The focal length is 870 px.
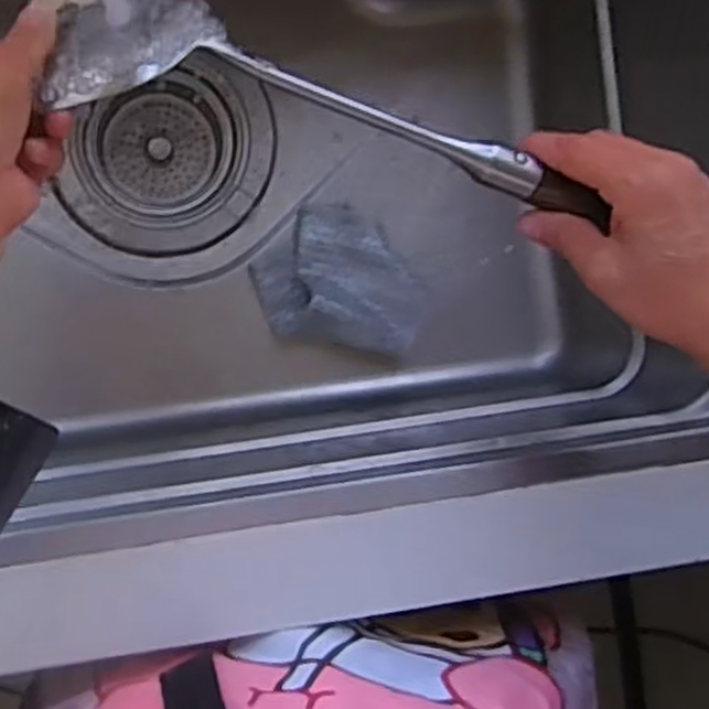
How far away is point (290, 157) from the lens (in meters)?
0.708

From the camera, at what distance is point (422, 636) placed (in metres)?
0.545

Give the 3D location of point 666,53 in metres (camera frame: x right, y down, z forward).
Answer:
(0.192, -0.190, 0.597)

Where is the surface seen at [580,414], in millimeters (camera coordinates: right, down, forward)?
(149, 42, 621)

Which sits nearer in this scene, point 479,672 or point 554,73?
point 479,672

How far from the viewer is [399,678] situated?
46.6 cm

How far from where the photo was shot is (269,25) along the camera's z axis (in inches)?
27.18

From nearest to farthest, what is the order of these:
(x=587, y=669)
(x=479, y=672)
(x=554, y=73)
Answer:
(x=479, y=672) → (x=587, y=669) → (x=554, y=73)

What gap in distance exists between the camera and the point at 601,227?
44.3 centimetres

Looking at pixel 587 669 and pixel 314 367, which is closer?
pixel 587 669

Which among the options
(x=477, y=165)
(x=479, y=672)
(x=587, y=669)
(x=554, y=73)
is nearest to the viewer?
(x=477, y=165)

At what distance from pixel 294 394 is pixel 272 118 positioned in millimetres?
224

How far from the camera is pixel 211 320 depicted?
0.698 metres

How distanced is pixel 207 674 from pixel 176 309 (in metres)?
0.330

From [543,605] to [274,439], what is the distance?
0.213 m

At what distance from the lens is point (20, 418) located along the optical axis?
0.331m

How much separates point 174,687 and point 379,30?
0.540 meters

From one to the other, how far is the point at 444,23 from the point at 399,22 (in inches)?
1.42

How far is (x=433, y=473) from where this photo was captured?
1.691ft

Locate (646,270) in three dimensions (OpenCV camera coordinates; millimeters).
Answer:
(128, -37, 420)

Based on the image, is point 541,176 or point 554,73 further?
point 554,73

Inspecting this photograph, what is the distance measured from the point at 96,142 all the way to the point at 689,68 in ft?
1.413

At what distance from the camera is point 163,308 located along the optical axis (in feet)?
2.274
